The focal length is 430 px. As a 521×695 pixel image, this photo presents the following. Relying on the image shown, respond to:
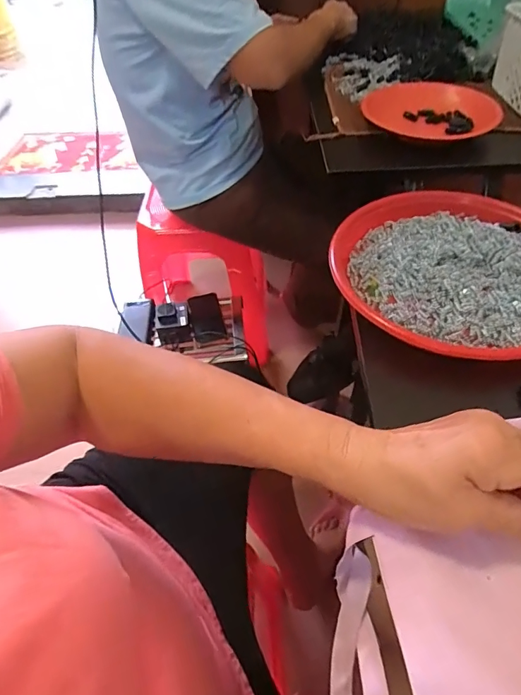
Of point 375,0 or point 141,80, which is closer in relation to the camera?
point 141,80

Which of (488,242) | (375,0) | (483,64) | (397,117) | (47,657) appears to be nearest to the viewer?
(47,657)

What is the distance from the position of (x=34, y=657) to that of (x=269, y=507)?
0.713 metres

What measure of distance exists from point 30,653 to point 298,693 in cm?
74.8

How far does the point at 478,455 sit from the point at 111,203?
189.0cm

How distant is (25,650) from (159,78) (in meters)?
0.877

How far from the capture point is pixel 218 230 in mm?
992

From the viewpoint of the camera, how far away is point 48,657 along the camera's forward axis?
0.167m

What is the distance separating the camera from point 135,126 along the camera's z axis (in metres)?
0.846

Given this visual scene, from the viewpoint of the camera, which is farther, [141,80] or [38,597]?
[141,80]

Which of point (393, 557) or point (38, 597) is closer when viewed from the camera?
point (38, 597)

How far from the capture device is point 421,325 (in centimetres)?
39.0

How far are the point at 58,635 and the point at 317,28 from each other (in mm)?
903

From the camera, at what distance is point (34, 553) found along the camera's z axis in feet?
0.619

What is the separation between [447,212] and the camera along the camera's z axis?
0.484 meters

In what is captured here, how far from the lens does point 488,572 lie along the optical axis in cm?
26.4

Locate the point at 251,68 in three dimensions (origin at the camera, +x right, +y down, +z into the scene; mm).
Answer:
(-15, -473, 733)

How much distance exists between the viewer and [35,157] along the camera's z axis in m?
2.328

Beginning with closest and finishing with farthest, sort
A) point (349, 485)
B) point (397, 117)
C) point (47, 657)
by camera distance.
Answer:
point (47, 657), point (349, 485), point (397, 117)

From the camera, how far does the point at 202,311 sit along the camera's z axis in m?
1.045

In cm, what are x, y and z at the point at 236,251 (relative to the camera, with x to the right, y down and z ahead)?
(-6.1, -24.7, 110.8)

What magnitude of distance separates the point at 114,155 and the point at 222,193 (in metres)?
1.631

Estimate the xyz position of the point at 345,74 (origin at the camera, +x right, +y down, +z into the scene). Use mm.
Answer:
(158, -506, 801)
